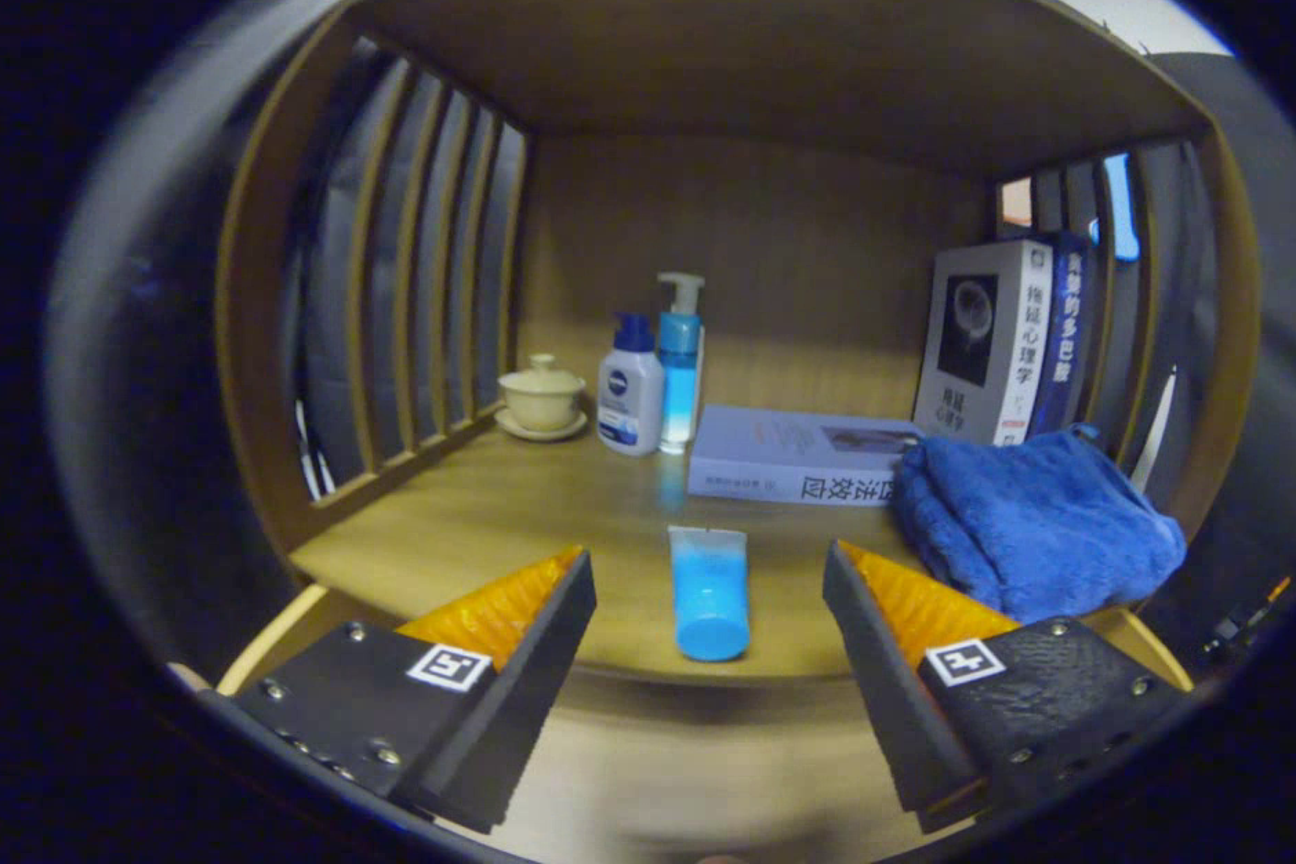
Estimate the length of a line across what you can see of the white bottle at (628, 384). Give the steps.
True span ≈ 6.1 cm
Opposite edges: (599, 381), (665, 388)
Apparent span = sqrt((665 - 599)^2 + (388 - 381)^2) = 66 px
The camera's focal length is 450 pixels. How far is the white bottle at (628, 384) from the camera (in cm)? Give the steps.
Distance = focal length * true span / apparent span = 450 * 6.1 / 66 = 41.6 cm
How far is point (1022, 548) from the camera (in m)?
0.168
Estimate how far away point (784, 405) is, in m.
0.490
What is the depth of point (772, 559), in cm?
25.3
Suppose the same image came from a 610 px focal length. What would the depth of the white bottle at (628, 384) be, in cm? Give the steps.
Distance = focal length * true span / apparent span = 610 * 6.1 / 66 = 56.4 cm
